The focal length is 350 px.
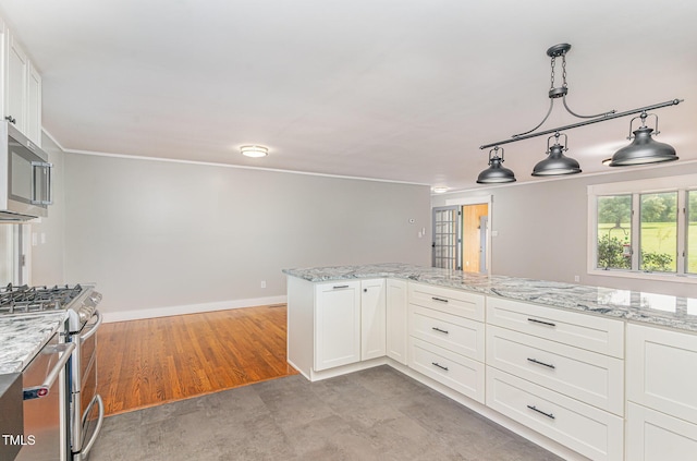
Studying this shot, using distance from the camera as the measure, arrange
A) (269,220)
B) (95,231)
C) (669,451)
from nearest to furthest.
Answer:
(669,451) → (95,231) → (269,220)

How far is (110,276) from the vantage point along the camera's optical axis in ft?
15.4

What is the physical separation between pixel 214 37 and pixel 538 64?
193 cm

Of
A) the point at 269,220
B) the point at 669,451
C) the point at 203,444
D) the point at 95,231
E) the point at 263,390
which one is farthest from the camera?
the point at 269,220

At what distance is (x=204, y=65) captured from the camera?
2184 mm

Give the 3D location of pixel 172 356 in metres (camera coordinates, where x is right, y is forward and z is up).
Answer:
(-1.80, 3.53, -1.29)

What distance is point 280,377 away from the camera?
3031 mm

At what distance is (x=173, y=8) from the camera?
1616mm

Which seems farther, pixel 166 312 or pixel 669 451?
pixel 166 312

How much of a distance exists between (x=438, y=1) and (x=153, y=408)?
310 centimetres

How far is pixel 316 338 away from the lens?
9.44 feet

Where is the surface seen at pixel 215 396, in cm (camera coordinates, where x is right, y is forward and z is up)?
(-104, 269, -129)

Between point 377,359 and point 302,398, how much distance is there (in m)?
0.88

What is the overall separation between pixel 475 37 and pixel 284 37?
1025 mm

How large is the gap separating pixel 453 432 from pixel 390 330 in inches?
42.2

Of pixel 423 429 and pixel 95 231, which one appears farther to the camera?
pixel 95 231

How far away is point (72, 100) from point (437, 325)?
3.41 meters

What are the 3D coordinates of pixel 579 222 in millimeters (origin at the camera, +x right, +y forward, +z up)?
(4320, 6445, 142)

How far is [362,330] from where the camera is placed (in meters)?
3.09

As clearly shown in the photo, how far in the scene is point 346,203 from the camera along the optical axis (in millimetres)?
6750

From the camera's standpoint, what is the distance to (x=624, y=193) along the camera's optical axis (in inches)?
231

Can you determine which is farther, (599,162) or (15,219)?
(599,162)

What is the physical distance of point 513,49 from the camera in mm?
1969
